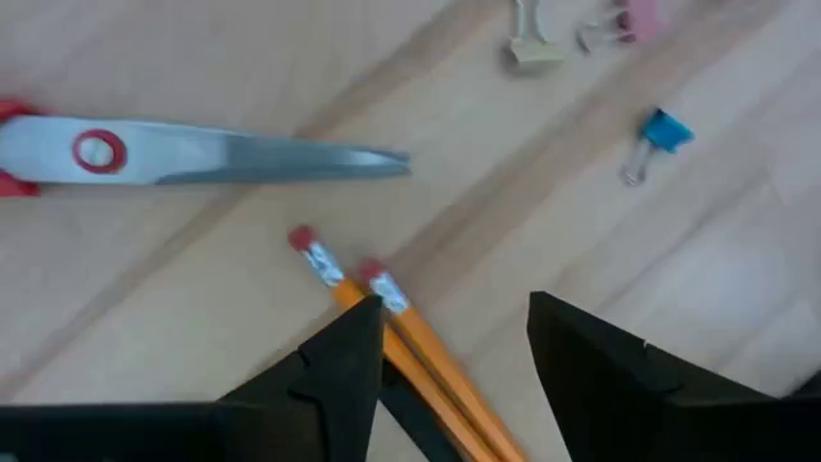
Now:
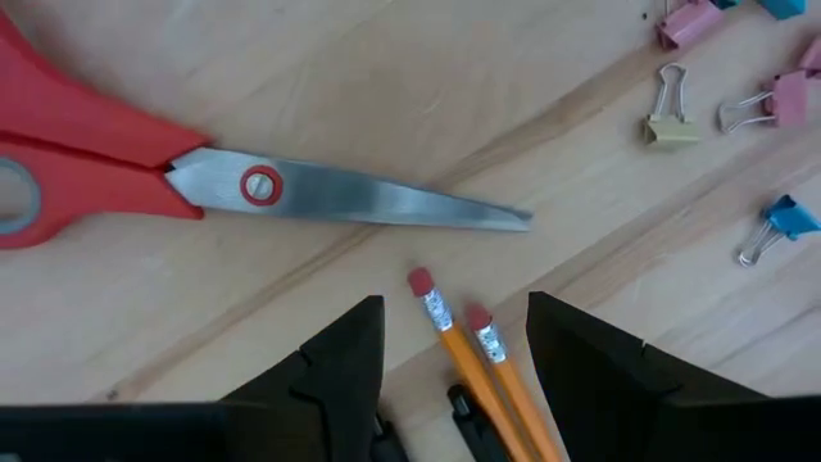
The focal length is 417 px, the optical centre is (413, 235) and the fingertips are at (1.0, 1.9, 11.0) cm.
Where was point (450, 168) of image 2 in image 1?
[315, 116]
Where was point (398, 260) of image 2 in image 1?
[277, 219]
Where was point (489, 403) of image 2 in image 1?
[400, 360]
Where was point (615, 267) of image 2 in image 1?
[505, 203]
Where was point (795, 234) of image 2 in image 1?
[673, 146]
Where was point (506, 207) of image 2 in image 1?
[382, 151]
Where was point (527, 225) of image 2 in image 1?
[407, 168]
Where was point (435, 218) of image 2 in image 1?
[309, 171]
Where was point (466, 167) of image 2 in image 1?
[332, 112]
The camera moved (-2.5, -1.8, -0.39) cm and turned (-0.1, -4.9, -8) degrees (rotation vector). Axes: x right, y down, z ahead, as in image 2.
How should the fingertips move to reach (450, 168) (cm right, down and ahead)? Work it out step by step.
Same point in image 1: (315, 116)
Lens distortion: small
With the camera's turn undone = (315, 116) rotated by (0.1, 4.9, 8) degrees = (369, 107)
Disparity in x = 369 - 450 = -81 px
Pixels from centre = 369 - 413 = -44 px
Depth = (focal length * move right - pixels from centre * move ahead) / disparity = (417 * (-2.5) - (-44) * (-0.39)) / (-81) = (-1042.5 - 17.16) / (-81) = -1059.66 / (-81) = 13.1 cm
Right of the camera = (x - centre x) * depth / focal length = (450 - 413) * 13.1 / 417 = 1.2 cm
Down from the camera = (y - centre y) * depth / focal length = (168 - 235) * 13.1 / 417 = -2.1 cm
From the fingertips = (right, down, depth) - fingertips = (1.2, -2.1, 13.1) - (1.0, 1.9, 11.0) = (0.2, -4.0, 2.1) cm
Would closing now pinch that exact spot? no
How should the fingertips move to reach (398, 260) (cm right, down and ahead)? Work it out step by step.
Same point in image 1: (277, 219)
Lens distortion: small
With the camera's turn undone = (277, 219) rotated by (0.1, 4.9, 8) degrees = (319, 203)
Disparity in x = 319 - 398 = -79 px
Pixels from centre = 319 - 413 = -94 px
Depth = (focal length * move right - pixels from centre * move ahead) / disparity = (417 * (-2.5) - (-94) * (-0.39)) / (-79) = (-1042.5 - 36.66) / (-79) = -1079.16 / (-79) = 13.7 cm
Right of the camera = (x - centre x) * depth / focal length = (398 - 413) * 13.7 / 417 = -0.5 cm
Down from the camera = (y - centre y) * depth / focal length = (260 - 235) * 13.7 / 417 = 0.8 cm
From the fingertips = (right, down, depth) - fingertips = (-0.5, 0.8, 13.7) - (1.0, 1.9, 11.0) = (-1.5, -1.1, 2.7) cm
Would closing now pinch that exact spot? no
